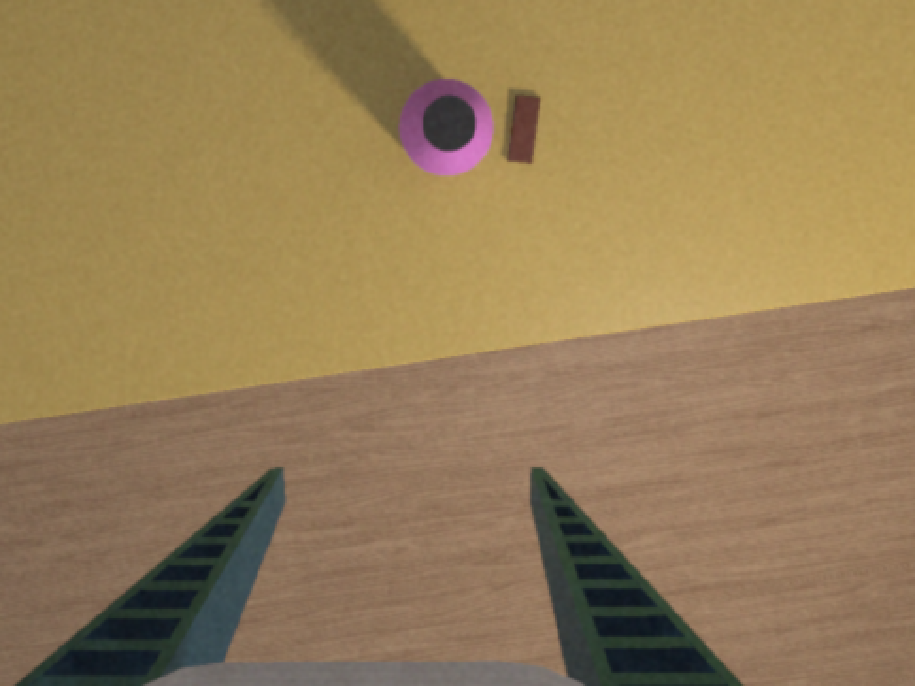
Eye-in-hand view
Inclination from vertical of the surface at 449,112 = 90 degrees
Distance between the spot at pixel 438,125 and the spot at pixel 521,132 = 16.4 centimetres
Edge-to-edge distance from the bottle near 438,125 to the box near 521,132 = 2.5 centimetres
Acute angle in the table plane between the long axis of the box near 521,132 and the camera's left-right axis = 84 degrees
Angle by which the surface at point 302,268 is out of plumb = 90 degrees
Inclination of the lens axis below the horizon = 73 degrees
